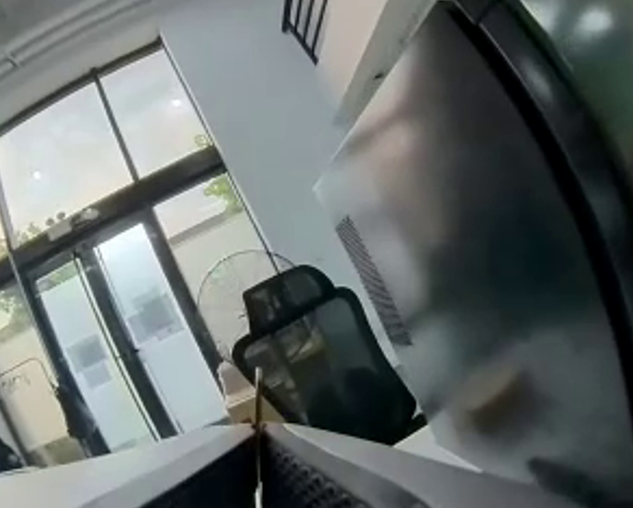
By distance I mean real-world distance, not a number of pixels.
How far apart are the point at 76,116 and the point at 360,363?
4.00m

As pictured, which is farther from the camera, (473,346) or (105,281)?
(105,281)

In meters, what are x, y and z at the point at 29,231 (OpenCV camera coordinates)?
(-3.113, -0.281, 2.757)

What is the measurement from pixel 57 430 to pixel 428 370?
381.2 cm

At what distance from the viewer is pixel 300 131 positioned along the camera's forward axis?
314.5 centimetres

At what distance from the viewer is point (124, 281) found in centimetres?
290.3

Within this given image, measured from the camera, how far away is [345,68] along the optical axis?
2589 millimetres

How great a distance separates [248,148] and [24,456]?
411.8 cm

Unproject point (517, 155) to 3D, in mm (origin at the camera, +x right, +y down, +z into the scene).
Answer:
(125, -60, 189)

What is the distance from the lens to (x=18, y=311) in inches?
101.92

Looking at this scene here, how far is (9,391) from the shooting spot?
2.38m

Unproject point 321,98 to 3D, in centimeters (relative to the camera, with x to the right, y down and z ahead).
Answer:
(8.7, -158.7, 321.9)

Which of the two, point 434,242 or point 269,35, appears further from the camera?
point 269,35

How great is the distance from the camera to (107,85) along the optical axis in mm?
3145

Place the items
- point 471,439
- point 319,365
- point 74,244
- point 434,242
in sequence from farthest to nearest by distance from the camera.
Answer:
point 74,244
point 319,365
point 471,439
point 434,242

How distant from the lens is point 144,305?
9.540 ft

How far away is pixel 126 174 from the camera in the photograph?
304.3 cm

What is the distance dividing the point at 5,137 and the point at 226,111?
2883 millimetres

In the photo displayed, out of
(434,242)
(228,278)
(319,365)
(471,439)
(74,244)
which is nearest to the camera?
(434,242)

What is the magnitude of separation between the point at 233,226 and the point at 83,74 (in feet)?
9.03

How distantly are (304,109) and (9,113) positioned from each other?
11.902 feet

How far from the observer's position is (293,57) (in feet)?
10.64

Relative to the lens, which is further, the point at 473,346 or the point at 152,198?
the point at 152,198
